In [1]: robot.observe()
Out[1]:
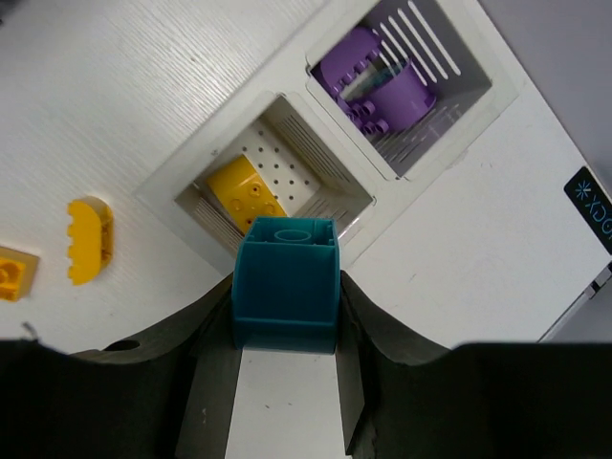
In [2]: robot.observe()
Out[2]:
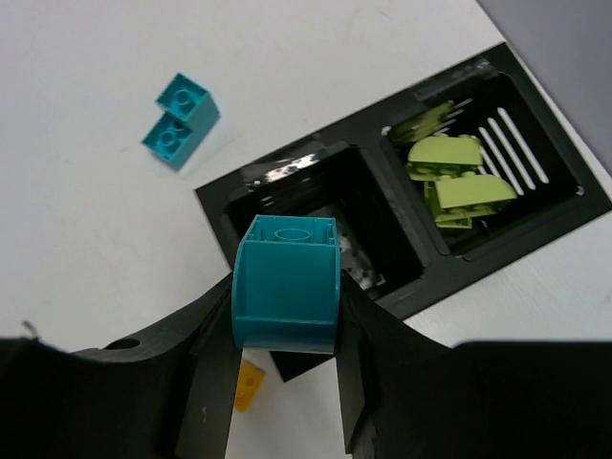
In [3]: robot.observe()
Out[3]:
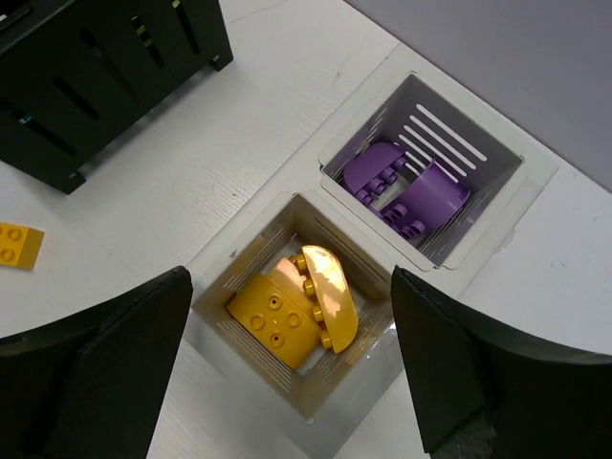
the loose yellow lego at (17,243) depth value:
285 mm
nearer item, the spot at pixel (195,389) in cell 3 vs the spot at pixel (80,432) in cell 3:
the spot at pixel (80,432) in cell 3
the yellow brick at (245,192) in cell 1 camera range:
252 mm
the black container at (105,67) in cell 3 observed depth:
247 mm
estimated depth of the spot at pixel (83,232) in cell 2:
323 mm
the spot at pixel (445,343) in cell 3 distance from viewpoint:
94 mm
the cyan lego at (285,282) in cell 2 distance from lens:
120 mm
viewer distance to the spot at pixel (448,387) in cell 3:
92 mm
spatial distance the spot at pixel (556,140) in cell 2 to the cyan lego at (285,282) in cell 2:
169 mm
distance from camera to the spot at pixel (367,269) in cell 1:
354 mm
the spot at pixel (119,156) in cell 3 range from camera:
322 mm
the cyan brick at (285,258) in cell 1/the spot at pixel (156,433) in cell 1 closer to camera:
the spot at pixel (156,433) in cell 1
